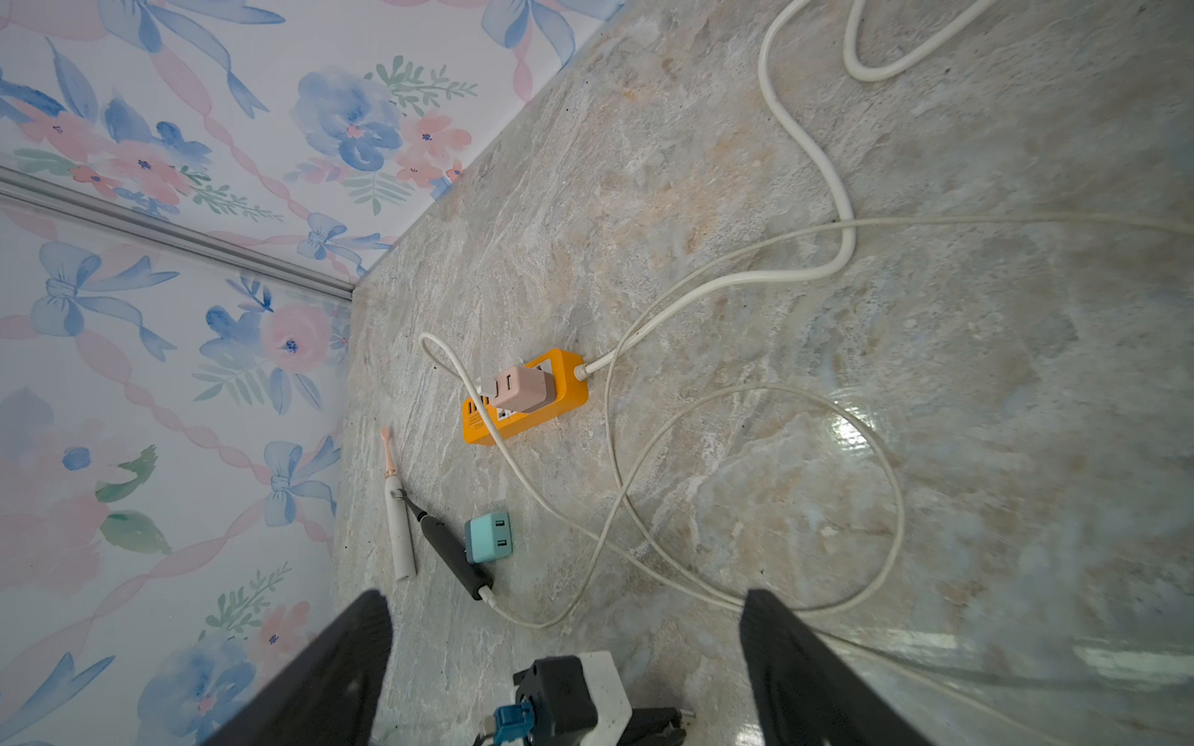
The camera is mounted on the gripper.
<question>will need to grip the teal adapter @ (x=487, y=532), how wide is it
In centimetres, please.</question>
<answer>approximately 4.9 cm</answer>
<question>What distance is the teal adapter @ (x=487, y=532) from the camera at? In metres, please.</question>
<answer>approximately 0.421 m</answer>
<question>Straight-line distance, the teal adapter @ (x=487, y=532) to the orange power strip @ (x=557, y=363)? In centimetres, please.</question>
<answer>approximately 17.6 cm</answer>
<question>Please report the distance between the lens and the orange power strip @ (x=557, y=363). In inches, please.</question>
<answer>approximately 15.2 in</answer>
